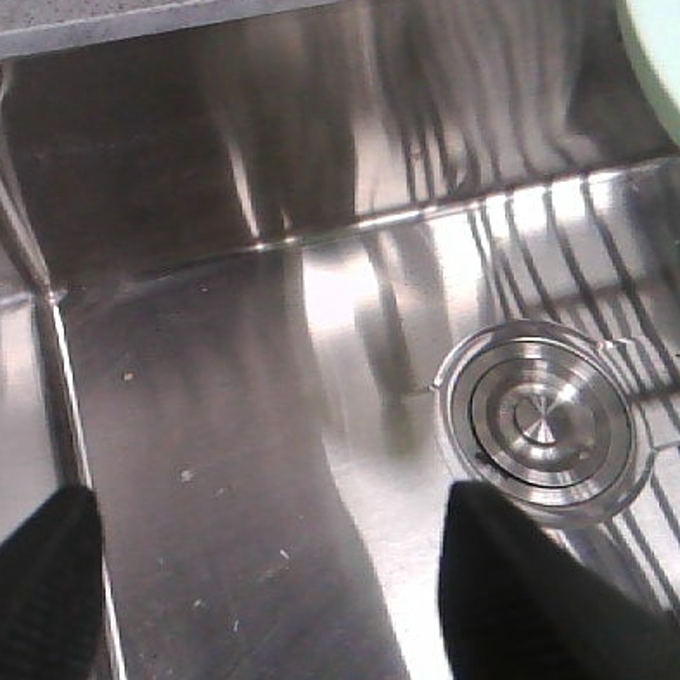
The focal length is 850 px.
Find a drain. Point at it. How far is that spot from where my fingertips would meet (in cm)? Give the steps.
Where the fingertips would meet: at (275, 543), depth ≈ 12.0 cm
Drain: at (538, 419), depth ≈ 52.4 cm
Forward = object depth - fingertip depth = 52.4 - 12.0 = 40.4 cm
Right of the fingertips ≈ 16.2 cm
Down from the fingertips ≈ 2.4 cm
Distance = √(forward² + right² + down²) = √(40.4² + 16.2² + 2.4²) = 43.6 cm
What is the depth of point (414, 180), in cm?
54.1
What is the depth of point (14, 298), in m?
0.47
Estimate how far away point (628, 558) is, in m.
0.49
